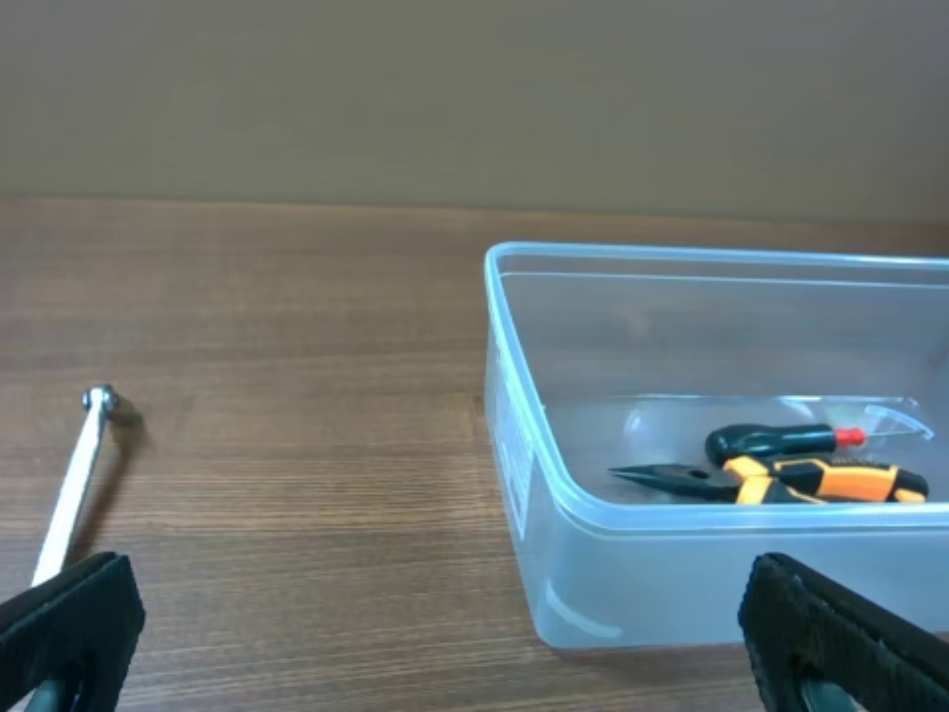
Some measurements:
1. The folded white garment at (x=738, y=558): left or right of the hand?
I can't tell, because I don't see any folded white garment.
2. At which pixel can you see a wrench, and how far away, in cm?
(x=72, y=503), 28.6 cm
